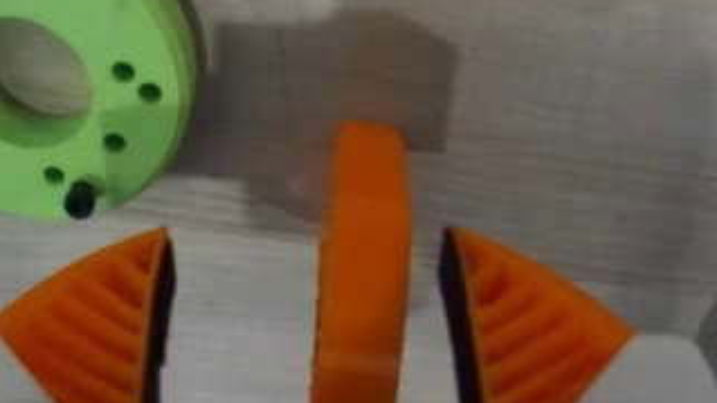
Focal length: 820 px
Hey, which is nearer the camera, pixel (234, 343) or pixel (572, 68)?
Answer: Pixel (572, 68).
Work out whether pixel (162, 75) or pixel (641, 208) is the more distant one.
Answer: Pixel (641, 208).
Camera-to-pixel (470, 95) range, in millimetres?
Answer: Approx. 238 mm.
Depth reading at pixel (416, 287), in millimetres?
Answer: Approx. 275 mm.
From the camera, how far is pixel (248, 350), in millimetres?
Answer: Approx. 289 mm.
